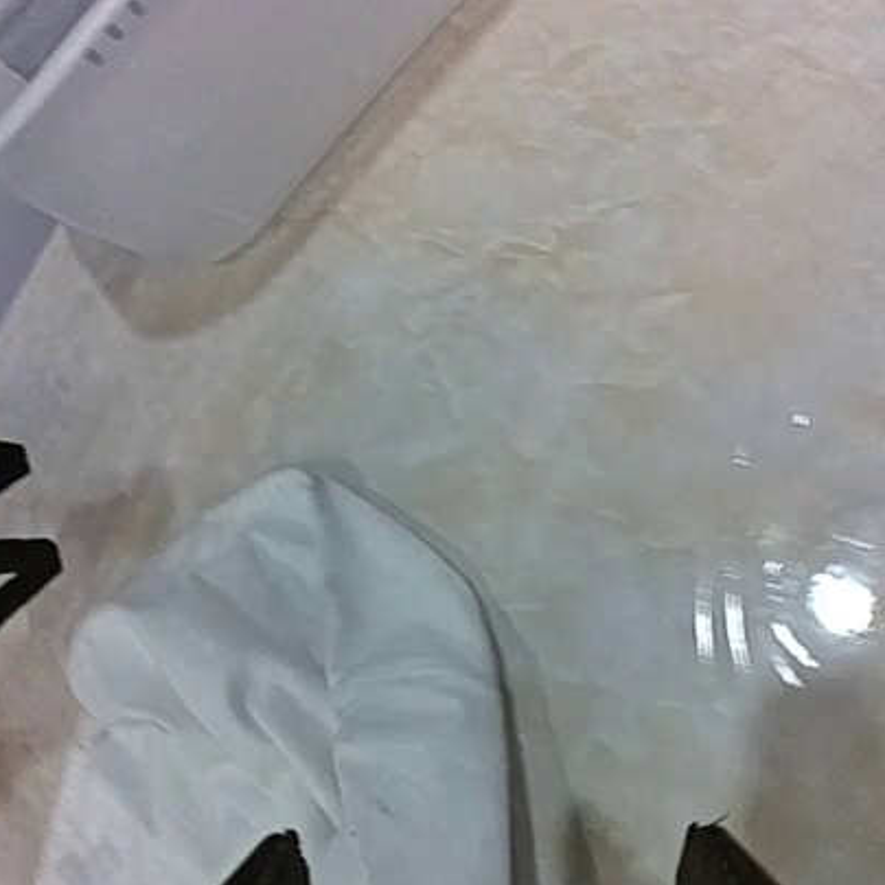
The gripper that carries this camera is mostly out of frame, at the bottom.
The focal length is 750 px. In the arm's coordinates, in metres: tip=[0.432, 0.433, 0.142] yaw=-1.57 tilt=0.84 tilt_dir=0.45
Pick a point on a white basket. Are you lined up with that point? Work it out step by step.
White basket: at (202, 88)
Where the gripper would land, going straight down: (683, 777)
Gap right in the image ≈ -0.137 m
Gap up in the image ≈ 0.249 m
Image right, in the arm's axes = (cos(yaw), sin(yaw)) = (cos(-1.57), sin(-1.57)) = (0.001, -1.000)
Image up, in the arm's axes = (-sin(yaw), cos(yaw)) = (1.000, 0.001)
Move = gap right × image right + gap up × image up = -0.137 × (0.001, -1.000) + 0.249 × (1.000, 0.001) = (0.249, 0.137) m
Target = tip + move = (0.432, 0.433) + (0.249, 0.137) = (0.681, 0.570) m
Distance to move = √(0.249² + 0.137²) = 0.284 m
Lined up (within 0.02 m)? 0.284 ≥ 0.02, so no
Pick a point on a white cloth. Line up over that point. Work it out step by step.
White cloth: at (294, 673)
Where the gripper would land, going straight down: (683, 777)
Gap right in the image ≈ -0.137 m
Gap up in the image ≈ 0.036 m
Image right, in the arm's axes = (cos(yaw), sin(yaw)) = (cos(-1.57), sin(-1.57)) = (0.001, -1.000)
Image up, in the arm's axes = (-sin(yaw), cos(yaw)) = (1.000, 0.001)
Move = gap right × image right + gap up × image up = -0.137 × (0.001, -1.000) + 0.036 × (1.000, 0.001) = (0.036, 0.137) m
Target = tip + move = (0.432, 0.433) + (0.036, 0.137) = (0.468, 0.570) m
Distance to move = √(0.036² + 0.137²) = 0.142 m
Already lined up (within 0.02 m)? 0.142 ≥ 0.02, so no
